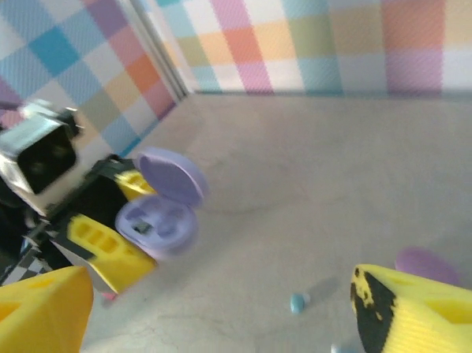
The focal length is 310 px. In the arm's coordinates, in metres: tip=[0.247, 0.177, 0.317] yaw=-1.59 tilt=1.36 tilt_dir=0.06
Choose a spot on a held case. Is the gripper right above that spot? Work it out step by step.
Held case: at (156, 219)
Going straight down, the gripper lands: below the image
Gap right in the image ≈ -0.062 m
Gap up in the image ≈ 0.084 m
Image right, in the arm's axes = (cos(yaw), sin(yaw)) = (cos(-1.59), sin(-1.59)) = (-0.019, -1.000)
Image up, in the arm's axes = (-sin(yaw), cos(yaw)) = (1.000, -0.019)
Move = gap right × image right + gap up × image up = -0.062 × (-0.019, -1.000) + 0.084 × (1.000, -0.019) = (0.085, 0.060) m
Goal = tip + move = (0.247, 0.177) + (0.085, 0.060) = (0.332, 0.237) m
Length of the move = √(0.085² + 0.060²) = 0.104 m
Lined up (within 0.02 m)? 0.104 ≥ 0.02, so no
